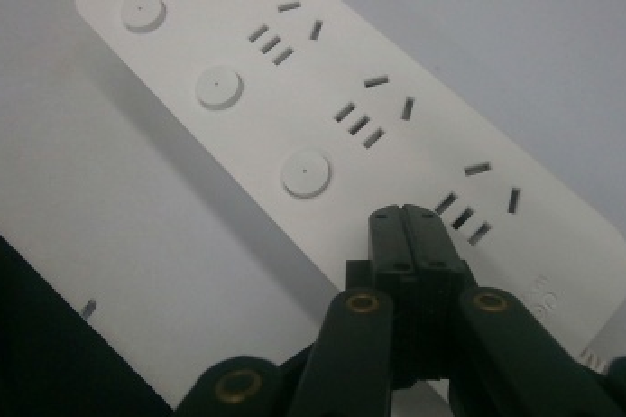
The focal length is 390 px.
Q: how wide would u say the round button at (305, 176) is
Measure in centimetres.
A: Approximately 1.4 cm
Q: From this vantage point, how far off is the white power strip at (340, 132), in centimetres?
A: Approximately 12.0 cm
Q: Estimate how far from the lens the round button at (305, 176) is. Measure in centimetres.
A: Approximately 11.6 cm
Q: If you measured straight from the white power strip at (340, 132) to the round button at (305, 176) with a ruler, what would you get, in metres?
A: Approximately 0.017 m
